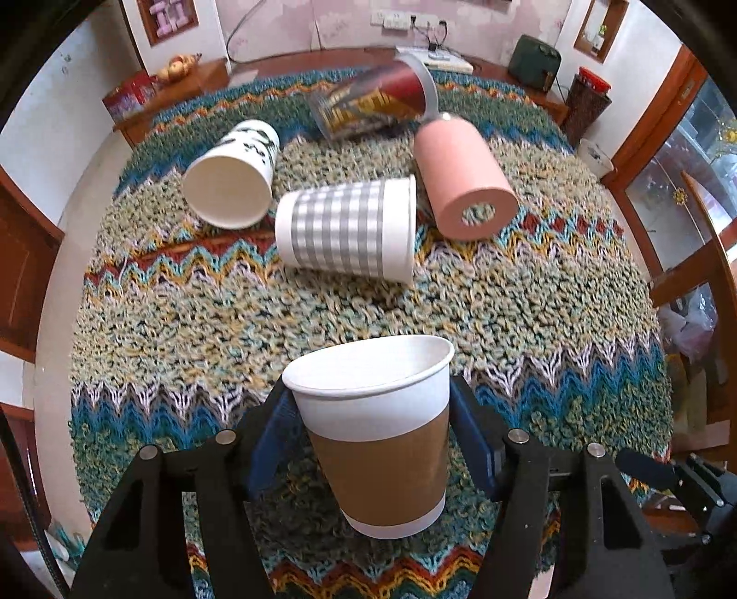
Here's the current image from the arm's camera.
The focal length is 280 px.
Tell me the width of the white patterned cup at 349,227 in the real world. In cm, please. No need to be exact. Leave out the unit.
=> 6
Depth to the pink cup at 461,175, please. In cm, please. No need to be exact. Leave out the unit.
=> 17
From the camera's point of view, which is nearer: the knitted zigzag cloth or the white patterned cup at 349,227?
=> white patterned cup
